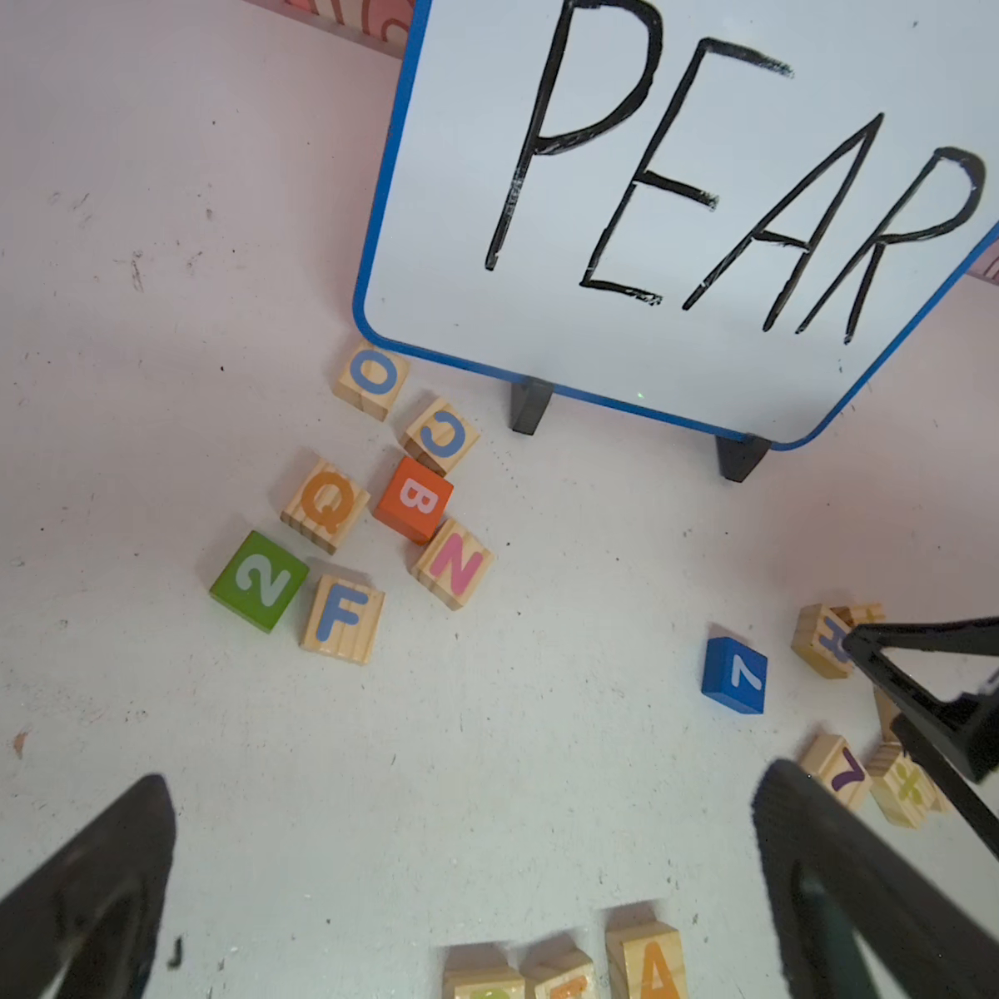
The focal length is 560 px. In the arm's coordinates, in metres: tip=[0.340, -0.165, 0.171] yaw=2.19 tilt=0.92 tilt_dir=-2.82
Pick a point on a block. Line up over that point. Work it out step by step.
Block: pixel (265, 574)
Going straight down, the gripper lands at: (302, 769)
Gap right in the image ≈ -0.026 m
Gap up in the image ≈ 0.071 m
Image right, in the arm's axes = (cos(yaw), sin(yaw)) = (cos(2.19), sin(2.19)) = (-0.580, 0.814)
Image up, in the arm's axes = (-sin(yaw), cos(yaw)) = (-0.814, -0.580)
Move = gap right × image right + gap up × image up = -0.026 × (-0.580, 0.814) + 0.071 × (-0.814, -0.580) = (-0.043, -0.062) m
Goal = tip + move = (0.340, -0.165) + (-0.043, -0.062) = (0.297, -0.227) m
Length of the move = √((-0.043)² + (-0.062)²) = 0.075 m
Lined up to begin with (within 0.02 m)? 0.075 ≥ 0.02, so no
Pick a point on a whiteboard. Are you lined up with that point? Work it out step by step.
Whiteboard: pixel (692, 196)
Going straight down, the gripper lands at: (302, 769)
Gap right in the image ≈ 0.135 m
Gap up in the image ≈ 0.224 m
Image right, in the arm's axes = (cos(yaw), sin(yaw)) = (cos(2.19), sin(2.19)) = (-0.580, 0.814)
Image up, in the arm's axes = (-sin(yaw), cos(yaw)) = (-0.814, -0.580)
Move = gap right × image right + gap up × image up = 0.135 × (-0.580, 0.814) + 0.224 × (-0.814, -0.580) = (-0.261, -0.020) m
Goal = tip + move = (0.340, -0.165) + (-0.261, -0.020) = (0.079, -0.185) m
Length of the move = √((-0.261)² + (-0.020)²) = 0.262 m
Lined up (within 0.02 m)? 0.262 ≥ 0.02, so no
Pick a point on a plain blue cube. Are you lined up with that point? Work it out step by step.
Plain blue cube: pixel (736, 668)
Going straight down, the gripper lands at: (302, 769)
Gap right in the image ≈ 0.224 m
Gap up in the image ≈ 0.044 m
Image right, in the arm's axes = (cos(yaw), sin(yaw)) = (cos(2.19), sin(2.19)) = (-0.580, 0.814)
Image up, in the arm's axes = (-sin(yaw), cos(yaw)) = (-0.814, -0.580)
Move = gap right × image right + gap up × image up = 0.224 × (-0.580, 0.814) + 0.044 × (-0.814, -0.580) = (-0.166, 0.157) m
Goal = tip + move = (0.340, -0.165) + (-0.166, 0.157) = (0.174, -0.008) m
Length of the move = √((-0.166)² + 0.157²) = 0.228 m
Lined up (within 0.02 m)? 0.228 ≥ 0.02, so no
